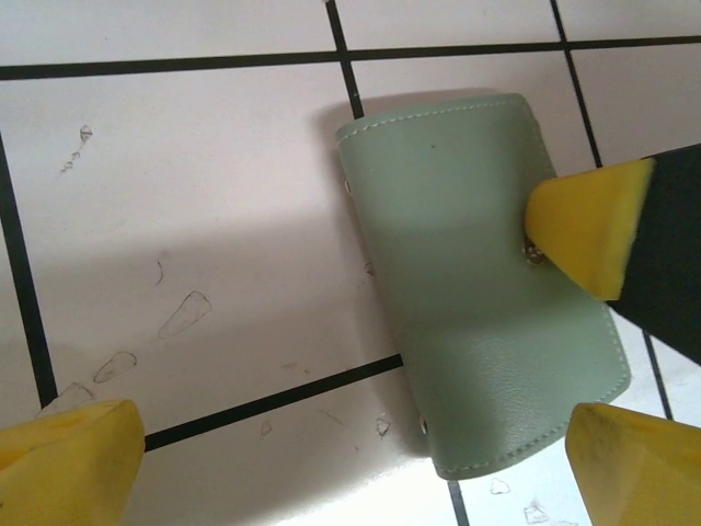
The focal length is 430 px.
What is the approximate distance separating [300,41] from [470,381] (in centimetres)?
11.6

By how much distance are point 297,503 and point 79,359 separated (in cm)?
6.9

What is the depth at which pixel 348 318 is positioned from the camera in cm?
13.1

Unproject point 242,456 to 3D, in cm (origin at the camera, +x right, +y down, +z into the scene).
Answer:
(-2.9, 5.2, 11.7)

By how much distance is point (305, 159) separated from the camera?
0.436ft

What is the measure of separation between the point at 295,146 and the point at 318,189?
0.048 ft

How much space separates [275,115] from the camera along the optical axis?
132 mm

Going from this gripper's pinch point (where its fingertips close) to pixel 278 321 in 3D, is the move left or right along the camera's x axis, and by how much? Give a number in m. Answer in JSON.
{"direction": "left", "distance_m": 0.021}

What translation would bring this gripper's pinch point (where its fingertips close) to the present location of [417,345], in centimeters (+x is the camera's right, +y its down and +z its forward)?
(1.8, -1.1, 2.9)

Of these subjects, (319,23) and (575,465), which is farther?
(319,23)

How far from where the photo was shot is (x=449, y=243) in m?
0.124

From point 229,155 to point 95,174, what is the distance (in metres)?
0.035

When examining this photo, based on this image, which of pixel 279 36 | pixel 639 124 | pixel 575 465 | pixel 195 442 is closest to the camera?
pixel 575 465

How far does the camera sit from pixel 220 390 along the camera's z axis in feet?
0.383

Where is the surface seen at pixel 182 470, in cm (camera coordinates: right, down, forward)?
(-4.3, 5.3, 11.1)

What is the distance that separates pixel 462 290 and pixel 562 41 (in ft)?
0.413

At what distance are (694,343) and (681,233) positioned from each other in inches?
0.92

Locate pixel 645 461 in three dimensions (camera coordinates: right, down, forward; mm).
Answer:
(49, 32, 71)

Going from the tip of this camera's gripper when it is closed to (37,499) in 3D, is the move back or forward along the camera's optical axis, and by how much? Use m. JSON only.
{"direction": "back", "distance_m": 0.029}

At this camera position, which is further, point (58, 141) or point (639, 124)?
point (639, 124)

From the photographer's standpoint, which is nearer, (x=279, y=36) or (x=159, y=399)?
(x=159, y=399)

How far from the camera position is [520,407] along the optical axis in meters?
0.124

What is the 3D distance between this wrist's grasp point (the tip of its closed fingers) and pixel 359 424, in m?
0.037

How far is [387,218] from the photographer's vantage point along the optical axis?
122 mm

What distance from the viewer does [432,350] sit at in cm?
12.2

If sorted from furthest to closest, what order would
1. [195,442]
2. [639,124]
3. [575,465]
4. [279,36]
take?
[639,124] → [279,36] → [195,442] → [575,465]

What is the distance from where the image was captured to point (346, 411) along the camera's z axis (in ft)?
0.418
